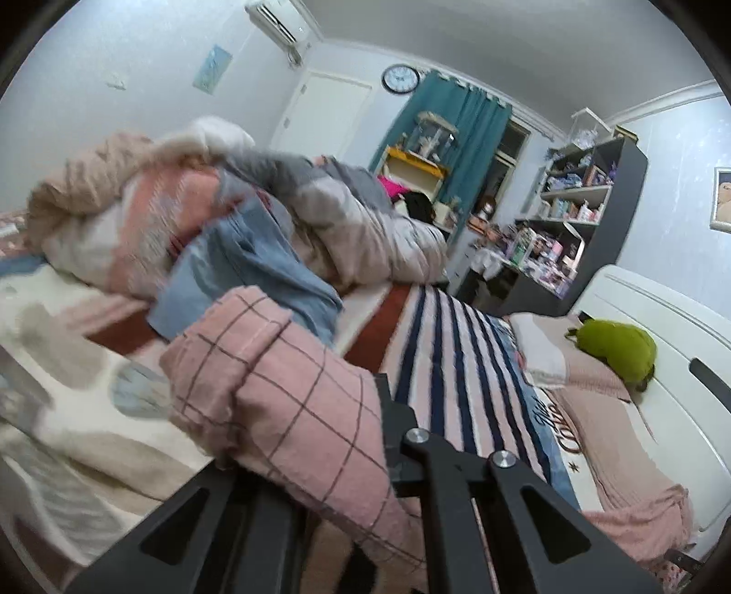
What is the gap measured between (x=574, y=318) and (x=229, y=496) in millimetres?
1648

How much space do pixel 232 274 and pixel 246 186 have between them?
0.673 ft

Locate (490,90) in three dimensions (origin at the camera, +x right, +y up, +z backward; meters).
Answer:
(1.392, 2.332, -2.282)

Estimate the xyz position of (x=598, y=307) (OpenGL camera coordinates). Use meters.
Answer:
(1.239, -0.039, -1.115)

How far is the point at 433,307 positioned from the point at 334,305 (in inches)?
24.03

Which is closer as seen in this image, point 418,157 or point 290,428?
point 290,428

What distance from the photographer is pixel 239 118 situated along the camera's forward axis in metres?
2.230

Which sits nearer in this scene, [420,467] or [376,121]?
[420,467]

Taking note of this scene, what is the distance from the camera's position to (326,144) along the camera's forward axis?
113.06 inches

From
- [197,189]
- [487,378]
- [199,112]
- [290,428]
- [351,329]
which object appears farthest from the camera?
[199,112]

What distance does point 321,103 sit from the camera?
2.726 m

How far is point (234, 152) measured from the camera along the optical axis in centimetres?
50.6

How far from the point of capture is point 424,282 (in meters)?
1.176

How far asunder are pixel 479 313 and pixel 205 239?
1.234m

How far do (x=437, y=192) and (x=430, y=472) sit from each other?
2.940 metres

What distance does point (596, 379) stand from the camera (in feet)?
2.204

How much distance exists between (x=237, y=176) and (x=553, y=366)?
1.033m

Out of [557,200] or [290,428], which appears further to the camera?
[557,200]

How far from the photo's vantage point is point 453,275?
297.3cm

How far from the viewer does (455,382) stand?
1.906 ft

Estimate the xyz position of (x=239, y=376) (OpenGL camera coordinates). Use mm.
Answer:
(-29, -18, -59)

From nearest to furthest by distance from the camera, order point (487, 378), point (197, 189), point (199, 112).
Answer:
point (197, 189)
point (487, 378)
point (199, 112)

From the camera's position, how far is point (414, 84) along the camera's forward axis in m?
2.471
